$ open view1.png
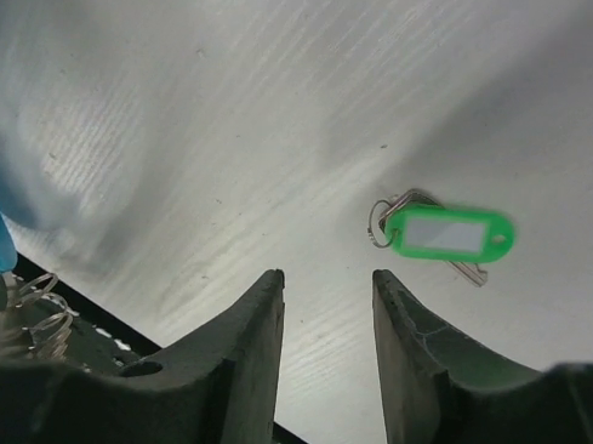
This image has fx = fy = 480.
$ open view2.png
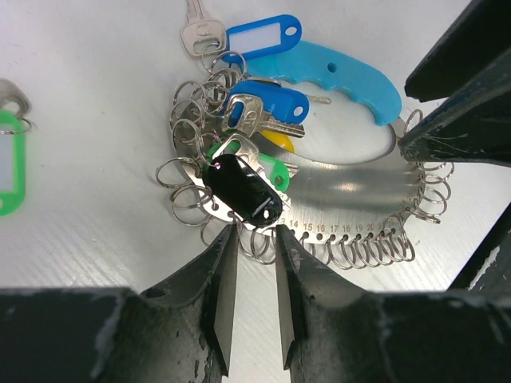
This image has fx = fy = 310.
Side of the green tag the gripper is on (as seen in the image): right
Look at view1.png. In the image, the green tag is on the right.
